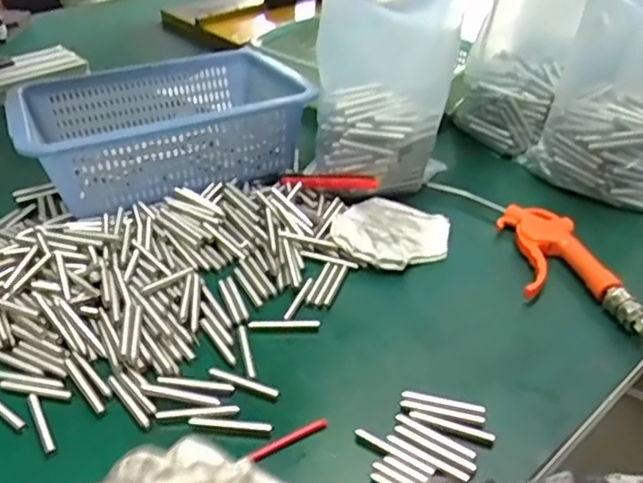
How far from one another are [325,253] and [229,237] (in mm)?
97

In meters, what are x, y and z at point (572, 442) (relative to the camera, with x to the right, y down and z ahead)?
(0.178, 0.142, 0.438)

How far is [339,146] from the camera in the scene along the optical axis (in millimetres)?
661

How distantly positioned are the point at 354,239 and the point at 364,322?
0.294 feet

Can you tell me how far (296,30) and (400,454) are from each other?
0.826 metres

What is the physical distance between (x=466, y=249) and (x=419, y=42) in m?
0.203

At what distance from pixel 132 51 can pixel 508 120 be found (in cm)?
182.6

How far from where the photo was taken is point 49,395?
44.7 centimetres

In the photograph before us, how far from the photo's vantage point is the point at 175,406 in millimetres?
439

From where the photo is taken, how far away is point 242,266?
58.0cm

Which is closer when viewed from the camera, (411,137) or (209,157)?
(411,137)

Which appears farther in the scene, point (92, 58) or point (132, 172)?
point (92, 58)

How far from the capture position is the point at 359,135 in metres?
0.647

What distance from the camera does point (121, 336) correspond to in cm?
48.1

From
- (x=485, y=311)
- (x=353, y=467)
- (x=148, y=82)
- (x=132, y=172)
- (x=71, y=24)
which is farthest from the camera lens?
(x=71, y=24)

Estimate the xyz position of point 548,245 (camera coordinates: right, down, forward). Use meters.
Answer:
(0.214, 0.004, 0.589)

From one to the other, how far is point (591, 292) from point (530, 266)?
0.060 m

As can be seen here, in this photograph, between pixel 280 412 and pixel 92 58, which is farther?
pixel 92 58

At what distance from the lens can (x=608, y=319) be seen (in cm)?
52.7

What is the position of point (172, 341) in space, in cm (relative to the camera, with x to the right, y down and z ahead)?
(-12.0, 8.1, 49.2)

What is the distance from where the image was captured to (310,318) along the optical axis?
0.522 meters

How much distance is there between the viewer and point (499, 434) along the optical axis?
0.432 metres

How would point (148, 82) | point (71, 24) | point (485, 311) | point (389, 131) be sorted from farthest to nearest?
point (71, 24), point (148, 82), point (389, 131), point (485, 311)
